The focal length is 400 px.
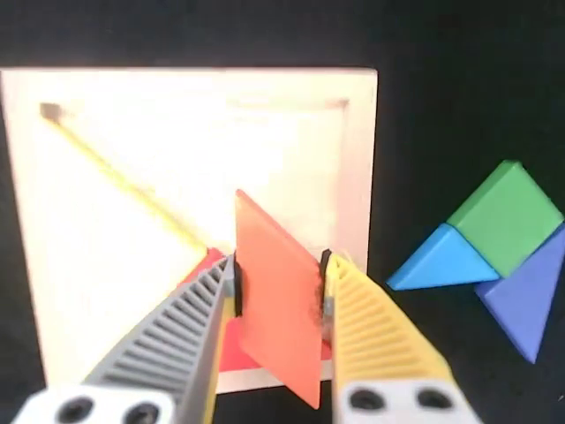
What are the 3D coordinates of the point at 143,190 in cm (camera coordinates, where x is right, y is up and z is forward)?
(-4.5, 0.6, 14.0)

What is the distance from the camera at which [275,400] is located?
6.64 inches

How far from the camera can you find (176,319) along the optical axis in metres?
0.10

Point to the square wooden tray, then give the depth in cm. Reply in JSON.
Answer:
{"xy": [357, 177], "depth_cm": 15.2}

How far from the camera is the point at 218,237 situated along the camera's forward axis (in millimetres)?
149

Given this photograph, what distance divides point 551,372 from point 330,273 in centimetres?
15.1

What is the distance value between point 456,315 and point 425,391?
11.4cm

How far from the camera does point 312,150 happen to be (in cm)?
14.9

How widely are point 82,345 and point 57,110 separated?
0.08m

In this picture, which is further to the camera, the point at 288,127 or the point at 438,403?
the point at 288,127

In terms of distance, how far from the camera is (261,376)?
0.522 ft

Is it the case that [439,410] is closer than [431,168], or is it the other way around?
[439,410]

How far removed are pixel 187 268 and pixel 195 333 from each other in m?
0.06

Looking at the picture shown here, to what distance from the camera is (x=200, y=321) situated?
0.324ft

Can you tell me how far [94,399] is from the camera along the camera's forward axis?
2.81 inches

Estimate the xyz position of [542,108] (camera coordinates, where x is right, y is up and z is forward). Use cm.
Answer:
(11.0, 4.0, 16.4)

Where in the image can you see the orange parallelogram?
(278,326)

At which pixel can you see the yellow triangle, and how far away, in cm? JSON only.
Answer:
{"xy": [131, 191], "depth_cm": 13.9}

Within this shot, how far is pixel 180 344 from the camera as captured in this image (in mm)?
89
